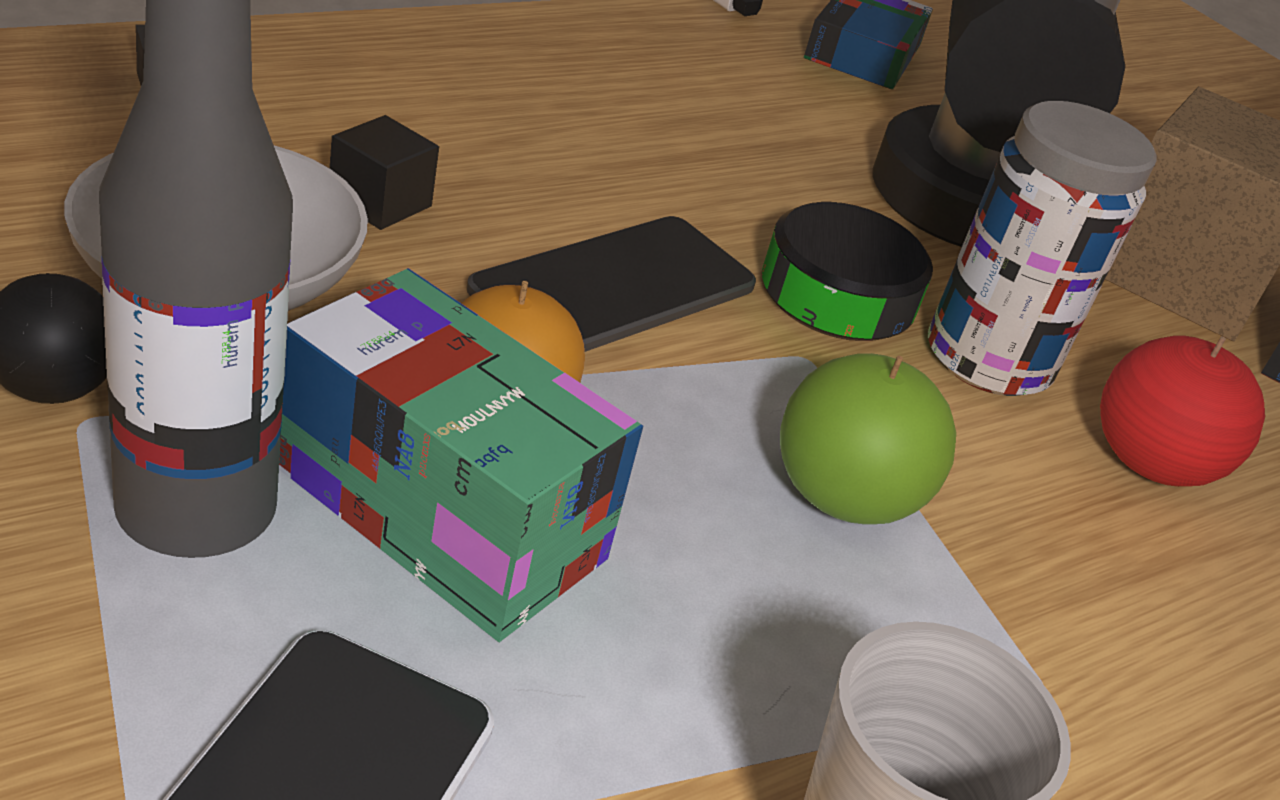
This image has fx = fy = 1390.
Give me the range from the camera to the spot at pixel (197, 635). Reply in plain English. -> Estimated at 48.7 centimeters.
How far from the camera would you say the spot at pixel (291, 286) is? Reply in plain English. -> 59.5 centimeters or so.
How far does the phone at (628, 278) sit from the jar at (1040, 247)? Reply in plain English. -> I get 19.9 centimeters.
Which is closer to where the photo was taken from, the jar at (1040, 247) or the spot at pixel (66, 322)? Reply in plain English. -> The spot at pixel (66, 322), it seems.
